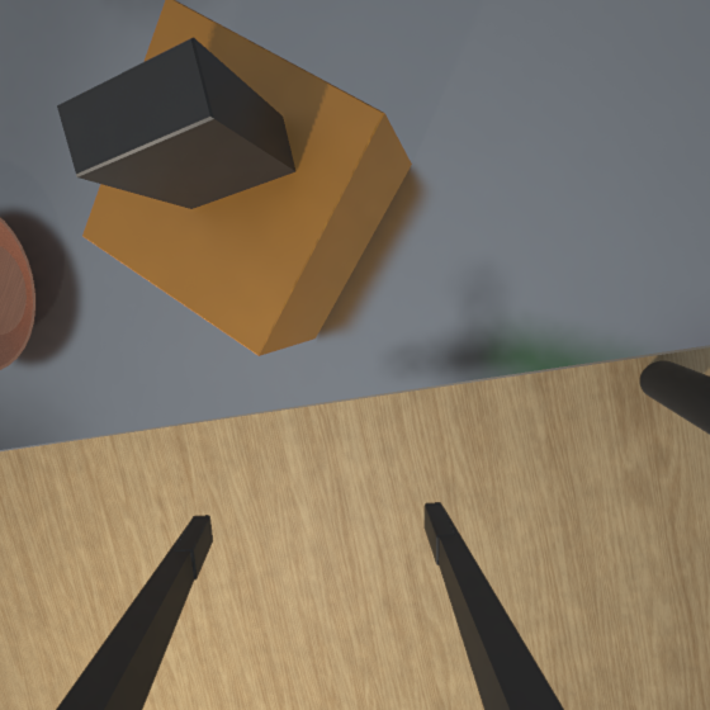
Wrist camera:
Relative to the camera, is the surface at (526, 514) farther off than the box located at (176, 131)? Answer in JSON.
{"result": true}
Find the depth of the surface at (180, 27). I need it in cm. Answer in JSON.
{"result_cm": 23.0}
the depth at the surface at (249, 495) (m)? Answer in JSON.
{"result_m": 1.311}
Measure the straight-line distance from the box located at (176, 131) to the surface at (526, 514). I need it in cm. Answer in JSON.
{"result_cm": 116.5}
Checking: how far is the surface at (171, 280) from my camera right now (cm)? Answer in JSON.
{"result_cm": 25.5}
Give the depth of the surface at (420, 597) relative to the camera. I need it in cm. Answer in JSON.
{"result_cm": 120.5}
